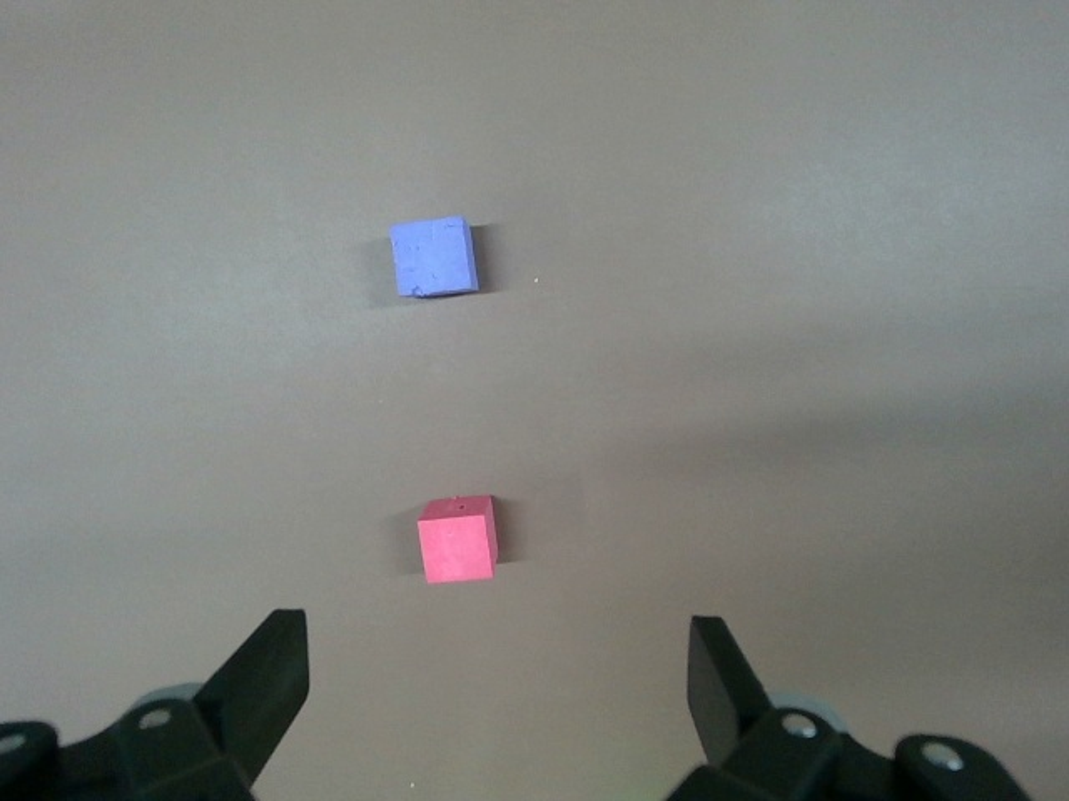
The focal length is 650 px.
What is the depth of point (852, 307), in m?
0.59
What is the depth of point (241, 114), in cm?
56.9
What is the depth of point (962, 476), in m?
0.61
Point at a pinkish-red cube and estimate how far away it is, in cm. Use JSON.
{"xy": [455, 539], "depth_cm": 56.7}
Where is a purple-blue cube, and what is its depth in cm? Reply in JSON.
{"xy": [435, 261], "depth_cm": 52.9}
